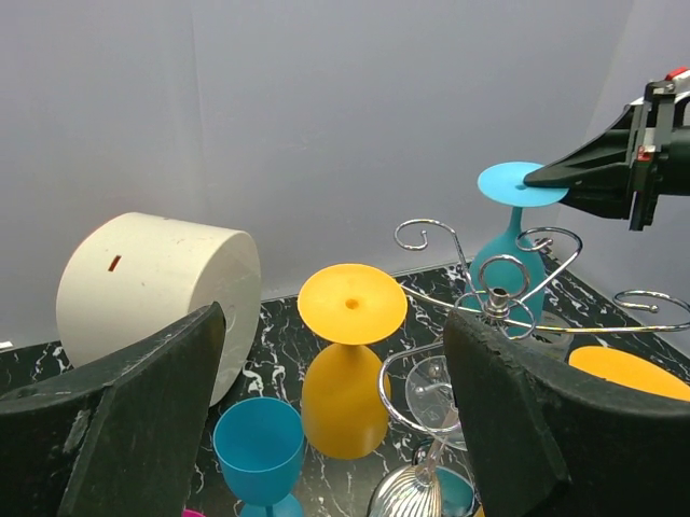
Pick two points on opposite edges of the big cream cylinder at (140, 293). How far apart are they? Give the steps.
True span ≈ 27.7 cm
Opposite edges: (64, 272), (256, 326)
Span in pixels = √((256 − 64)² + (326 − 272)²) = 199 px
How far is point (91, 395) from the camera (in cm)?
7.1
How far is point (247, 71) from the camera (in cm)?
63.3
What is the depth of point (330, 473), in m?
0.529
